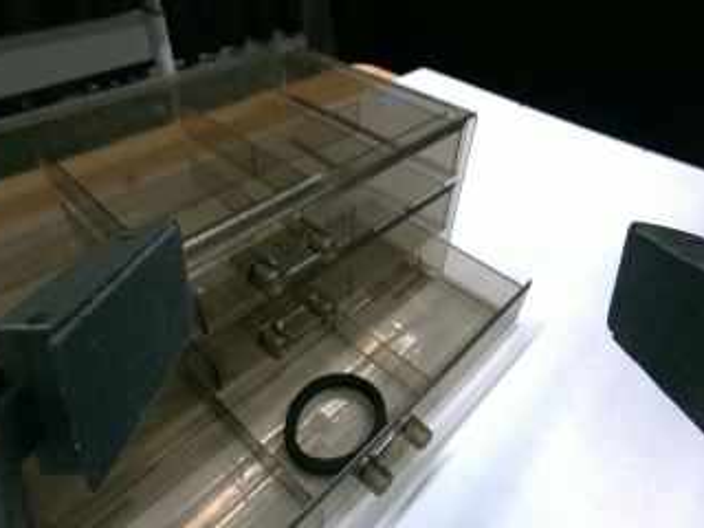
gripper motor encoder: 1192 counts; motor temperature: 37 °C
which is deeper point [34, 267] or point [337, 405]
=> That would be point [337, 405].
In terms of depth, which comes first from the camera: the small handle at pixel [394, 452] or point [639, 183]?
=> The small handle at pixel [394, 452] is nearer the lens.
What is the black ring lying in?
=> The open, see-through drawer
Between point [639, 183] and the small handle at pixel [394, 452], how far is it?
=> Close to 0.323 m.
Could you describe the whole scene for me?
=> A smoky, see-through plastic drawer unit stands on a light surface, with its bottom drawer pulled open and a black ring lying inside. Two dark gripper fingers come in from the left and right edges. The background is mostly dark, with a pale post or frame at the upper left.
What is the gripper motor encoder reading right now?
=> 1192 counts
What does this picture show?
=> It shows a robot gripper's view of a tinted transparent drawer unit with one drawer open and a black ring inside it.
